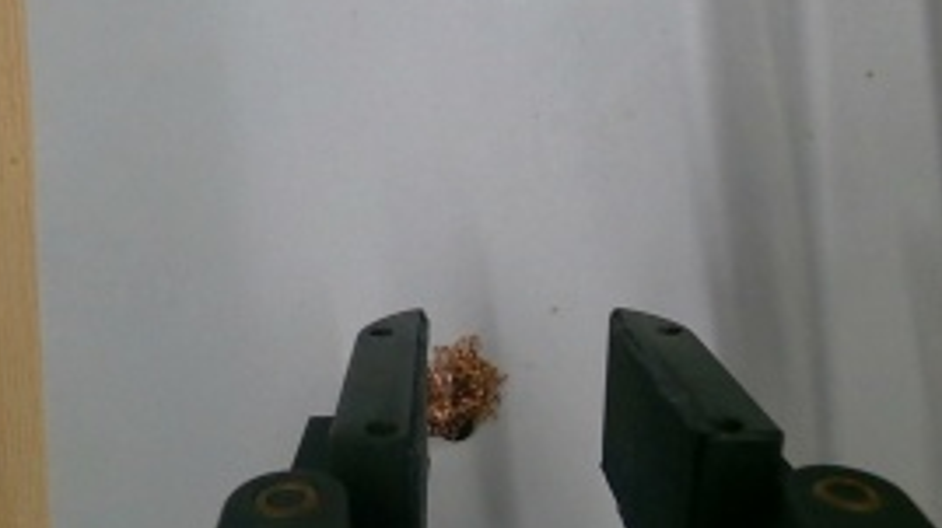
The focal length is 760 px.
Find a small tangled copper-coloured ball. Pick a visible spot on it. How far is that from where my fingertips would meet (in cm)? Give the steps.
Where the fingertips would meet: at (514, 362), depth: about 11.2 cm
Small tangled copper-coloured ball: at (467, 386), depth: about 14.4 cm
Ahead = object depth - fingertip depth = 14.4 - 11.2 = 3.2 cm
Right of the fingertips: about -0.6 cm
Down from the fingertips: about 0.7 cm
Total distance = sqrt(ahead^2 + right^2 + down^2) = sqrt(3.2^2 + (-0.6)^2 + 0.7^2) = 3.3 cm
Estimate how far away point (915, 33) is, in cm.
14.3
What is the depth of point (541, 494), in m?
0.144
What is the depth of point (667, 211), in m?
0.144
